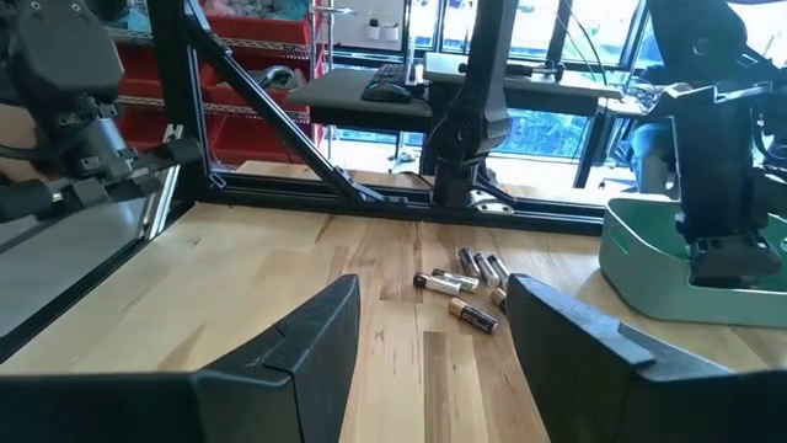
Input: How should the gripper move sideways to line up with the copper-and-black battery at (480, 319): to the left or to the right?
Output: right
Input: Would the glossy silver cylindrical battery at (469, 282) need to move right or left in this photo to end up aligned with the gripper?
Output: left
Input: Considering only down and up in the image, which one backs the gripper off from the copper-and-black battery at (480, 319)?
Output: up
Input: Looking at this image, if the gripper moves 20 inches forward, will the fingertips travel beyond the glossy silver cylindrical battery at (469, 282)? True or false?
Output: true
